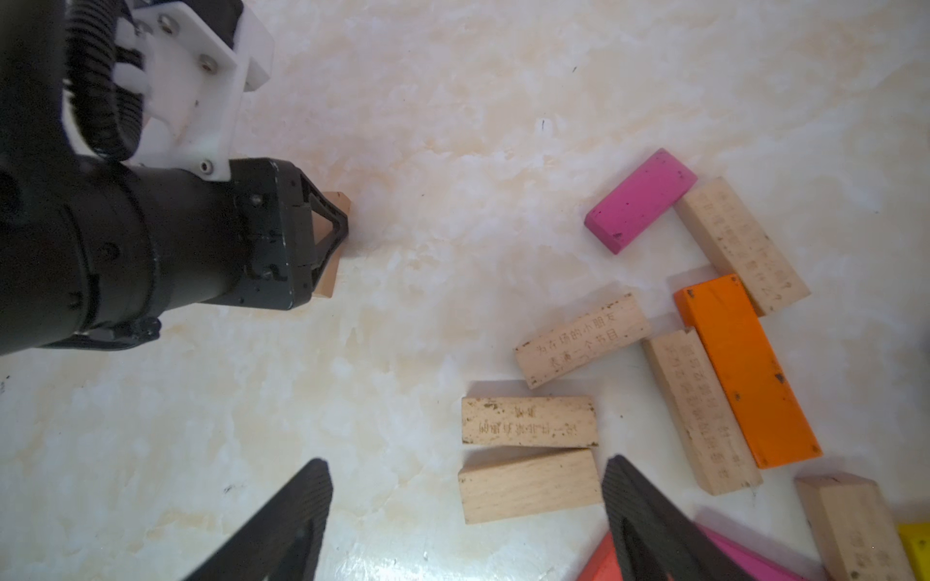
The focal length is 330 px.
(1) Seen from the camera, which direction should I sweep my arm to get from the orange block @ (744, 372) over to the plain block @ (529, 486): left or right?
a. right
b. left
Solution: b. left
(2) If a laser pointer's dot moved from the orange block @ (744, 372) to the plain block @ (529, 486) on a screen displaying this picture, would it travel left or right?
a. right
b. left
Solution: b. left
